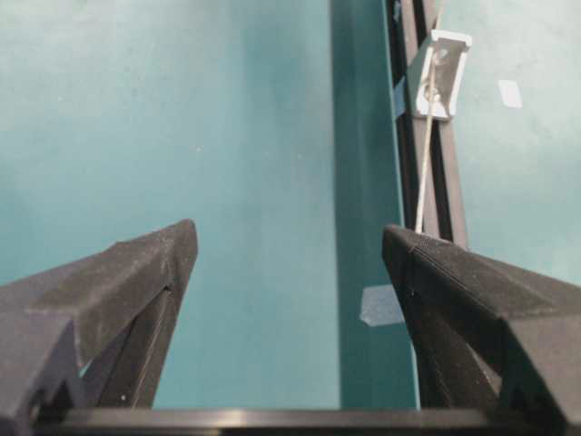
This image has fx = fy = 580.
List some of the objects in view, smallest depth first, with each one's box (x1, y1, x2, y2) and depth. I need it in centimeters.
beige string: [415, 0, 445, 233]; 24.2 cm
white metal bracket: [407, 30, 472, 120]; 25.7 cm

